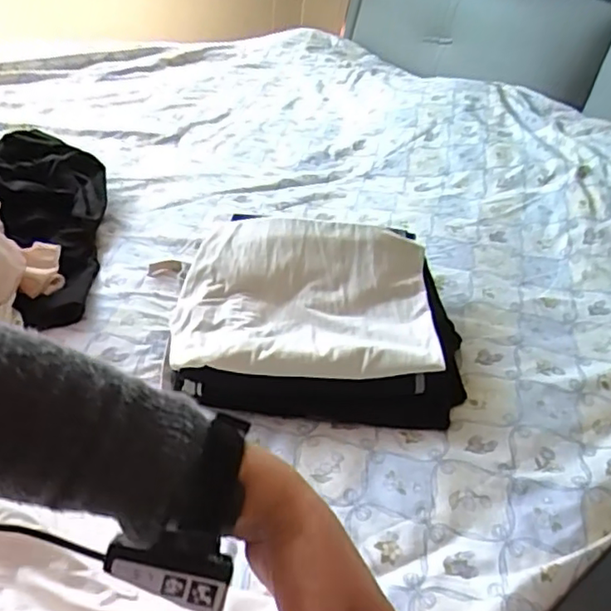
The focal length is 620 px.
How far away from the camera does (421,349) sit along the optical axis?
2.243ft

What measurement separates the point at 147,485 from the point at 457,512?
15.49 inches

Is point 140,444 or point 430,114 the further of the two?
point 430,114

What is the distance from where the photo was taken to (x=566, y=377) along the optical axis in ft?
2.501

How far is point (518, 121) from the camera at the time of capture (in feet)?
4.200

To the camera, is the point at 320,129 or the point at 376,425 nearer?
the point at 376,425

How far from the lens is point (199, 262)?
30.04 inches

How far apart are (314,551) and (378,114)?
1.173 metres

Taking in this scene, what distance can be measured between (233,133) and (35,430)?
113.1 centimetres

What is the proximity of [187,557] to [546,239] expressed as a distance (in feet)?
2.781

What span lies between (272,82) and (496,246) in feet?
2.963

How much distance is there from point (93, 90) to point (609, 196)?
116.4 centimetres

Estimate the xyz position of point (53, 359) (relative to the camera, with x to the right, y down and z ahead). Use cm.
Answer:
(-12.3, 2.6, 30.3)

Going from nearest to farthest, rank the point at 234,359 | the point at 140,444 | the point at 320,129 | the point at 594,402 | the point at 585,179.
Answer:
the point at 140,444
the point at 234,359
the point at 594,402
the point at 585,179
the point at 320,129

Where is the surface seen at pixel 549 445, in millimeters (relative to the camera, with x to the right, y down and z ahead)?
(266, 153, 678)

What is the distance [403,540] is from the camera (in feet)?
1.897

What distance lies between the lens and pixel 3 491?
0.989 feet

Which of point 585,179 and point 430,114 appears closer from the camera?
point 585,179

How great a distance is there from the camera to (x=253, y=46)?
1753mm

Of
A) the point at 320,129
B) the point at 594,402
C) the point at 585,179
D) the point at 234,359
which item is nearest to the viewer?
the point at 234,359

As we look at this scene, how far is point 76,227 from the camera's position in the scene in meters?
0.910

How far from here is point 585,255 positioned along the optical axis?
0.966 metres

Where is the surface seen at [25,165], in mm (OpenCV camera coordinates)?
(-454, -227, 1005)
